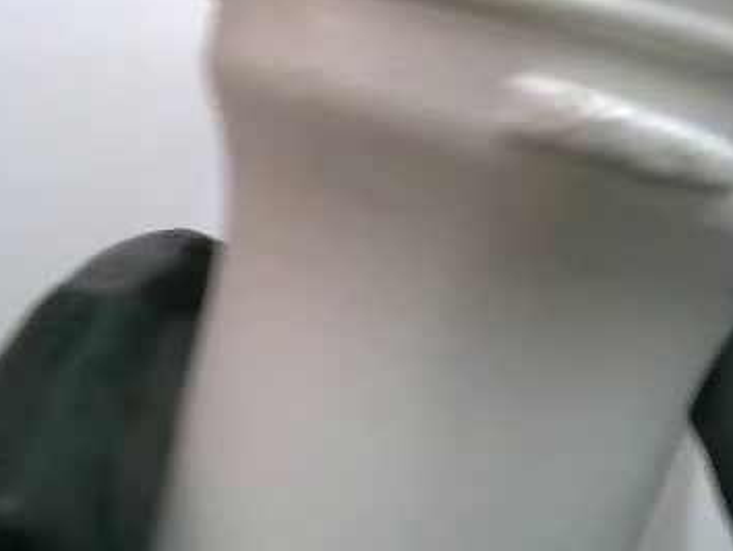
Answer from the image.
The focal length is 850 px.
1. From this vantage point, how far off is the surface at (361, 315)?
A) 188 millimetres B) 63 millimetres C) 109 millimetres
B
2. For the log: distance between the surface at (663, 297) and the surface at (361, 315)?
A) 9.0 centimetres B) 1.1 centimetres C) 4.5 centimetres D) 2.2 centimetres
D
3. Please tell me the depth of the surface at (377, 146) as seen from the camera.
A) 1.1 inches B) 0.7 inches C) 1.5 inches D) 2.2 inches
D
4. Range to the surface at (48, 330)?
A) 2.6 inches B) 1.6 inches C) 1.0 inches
A
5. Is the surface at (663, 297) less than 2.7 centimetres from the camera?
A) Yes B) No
B
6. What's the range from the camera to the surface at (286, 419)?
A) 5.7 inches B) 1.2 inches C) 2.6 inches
C
